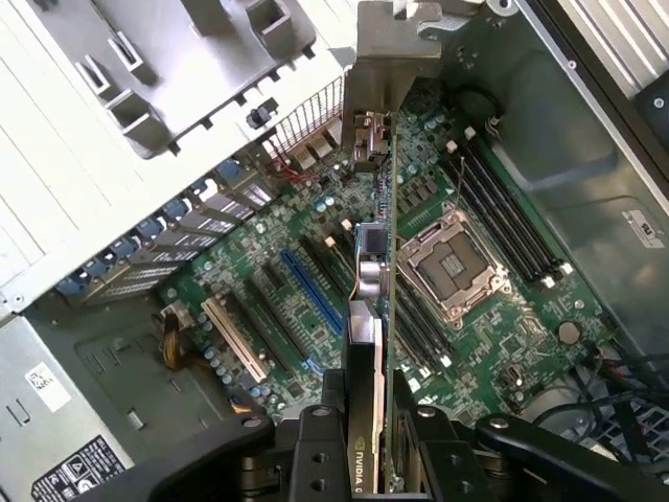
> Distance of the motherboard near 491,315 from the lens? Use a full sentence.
Relative to the camera, the motherboard near 491,315 sits at a depth of 15 in.
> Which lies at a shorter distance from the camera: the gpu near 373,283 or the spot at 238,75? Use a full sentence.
Looking at the gpu near 373,283 and the spot at 238,75, what sits nearer the lens is the gpu near 373,283.
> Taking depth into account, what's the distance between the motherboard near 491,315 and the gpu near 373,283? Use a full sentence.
A string stretched from the motherboard near 491,315 to the gpu near 373,283 would measure 10 in.
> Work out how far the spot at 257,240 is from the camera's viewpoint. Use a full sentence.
The range from the camera to the spot at 257,240 is 15 in.
